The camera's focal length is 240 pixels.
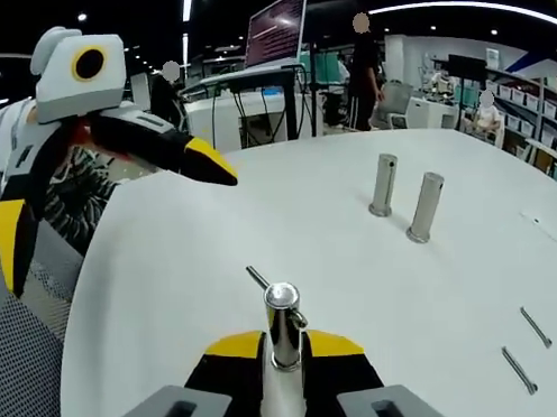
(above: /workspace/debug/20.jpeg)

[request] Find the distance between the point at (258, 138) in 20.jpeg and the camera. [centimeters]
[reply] 233.1 cm
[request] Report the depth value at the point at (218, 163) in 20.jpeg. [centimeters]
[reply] 16.6 cm
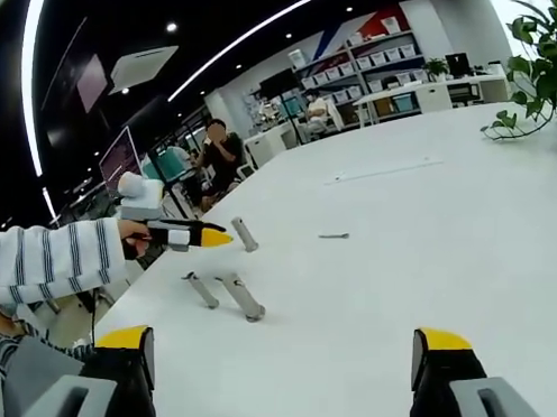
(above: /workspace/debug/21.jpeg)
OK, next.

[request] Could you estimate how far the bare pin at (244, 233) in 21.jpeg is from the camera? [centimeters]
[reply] 41.1 cm
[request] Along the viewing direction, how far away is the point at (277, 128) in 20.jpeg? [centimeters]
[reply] 203.3 cm
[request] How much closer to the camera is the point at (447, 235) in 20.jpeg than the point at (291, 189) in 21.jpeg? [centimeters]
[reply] 43.1 cm
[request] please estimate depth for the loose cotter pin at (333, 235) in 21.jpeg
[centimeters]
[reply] 35.3 cm
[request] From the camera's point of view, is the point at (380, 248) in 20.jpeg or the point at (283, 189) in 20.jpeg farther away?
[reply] The point at (283, 189) in 20.jpeg
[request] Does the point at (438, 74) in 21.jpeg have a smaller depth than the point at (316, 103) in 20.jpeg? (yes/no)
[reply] No
